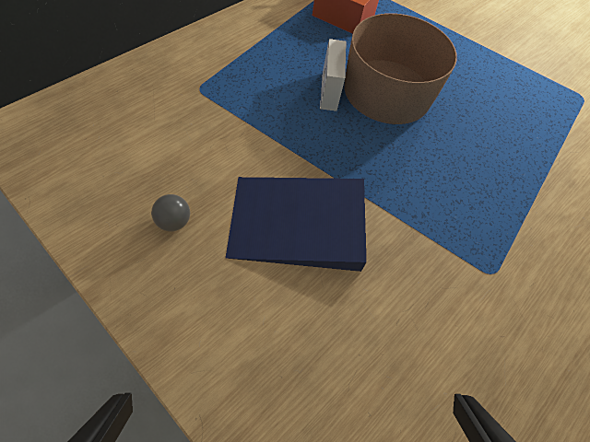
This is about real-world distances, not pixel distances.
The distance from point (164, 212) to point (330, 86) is 268mm.
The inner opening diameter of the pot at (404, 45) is 134mm.
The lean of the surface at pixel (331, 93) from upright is 0°.
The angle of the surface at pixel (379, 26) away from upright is 2°.
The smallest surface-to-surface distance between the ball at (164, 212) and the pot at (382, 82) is 271mm.
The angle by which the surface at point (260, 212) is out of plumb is 81°.
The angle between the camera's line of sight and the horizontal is 59°.
